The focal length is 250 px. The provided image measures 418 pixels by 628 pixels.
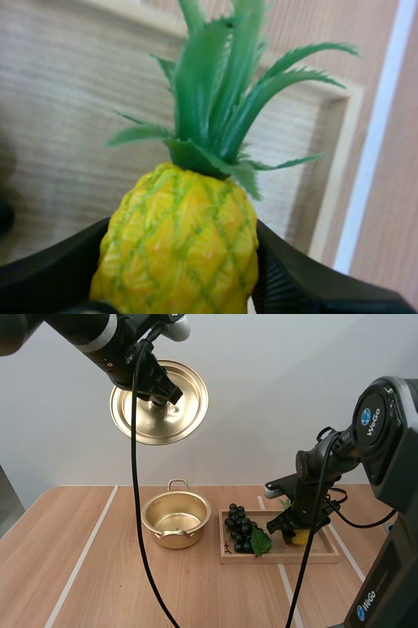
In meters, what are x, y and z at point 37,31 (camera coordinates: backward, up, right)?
(-0.117, 0.060, -0.081)

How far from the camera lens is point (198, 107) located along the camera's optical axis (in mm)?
88

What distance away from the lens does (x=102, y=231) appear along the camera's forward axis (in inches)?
3.95

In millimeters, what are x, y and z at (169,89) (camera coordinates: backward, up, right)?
(-128, 35, -21)

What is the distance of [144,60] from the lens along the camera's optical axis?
4.96 inches

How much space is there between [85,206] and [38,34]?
84 millimetres

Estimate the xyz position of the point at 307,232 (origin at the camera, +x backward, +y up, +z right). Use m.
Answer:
(-0.137, -0.040, 0.052)

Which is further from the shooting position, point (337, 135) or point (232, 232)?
point (337, 135)

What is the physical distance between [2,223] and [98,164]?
0.146 feet

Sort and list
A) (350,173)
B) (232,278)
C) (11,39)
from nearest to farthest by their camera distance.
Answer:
1. (232,278)
2. (11,39)
3. (350,173)

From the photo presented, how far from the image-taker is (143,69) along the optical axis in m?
0.126

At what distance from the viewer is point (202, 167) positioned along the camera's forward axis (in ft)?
0.303

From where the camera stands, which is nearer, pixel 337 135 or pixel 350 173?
pixel 337 135

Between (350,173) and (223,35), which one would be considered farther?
(350,173)

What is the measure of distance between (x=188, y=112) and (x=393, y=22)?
6.36 inches

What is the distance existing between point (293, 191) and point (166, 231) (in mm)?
93

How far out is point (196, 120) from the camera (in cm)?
8.9

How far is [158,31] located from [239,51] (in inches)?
2.03

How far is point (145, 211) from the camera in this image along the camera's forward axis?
0.261 feet

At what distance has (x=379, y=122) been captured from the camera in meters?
0.163

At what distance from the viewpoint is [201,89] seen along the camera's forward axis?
86 mm

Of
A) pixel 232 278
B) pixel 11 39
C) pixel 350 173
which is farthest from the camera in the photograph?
pixel 350 173

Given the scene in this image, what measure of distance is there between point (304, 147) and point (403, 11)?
0.114m
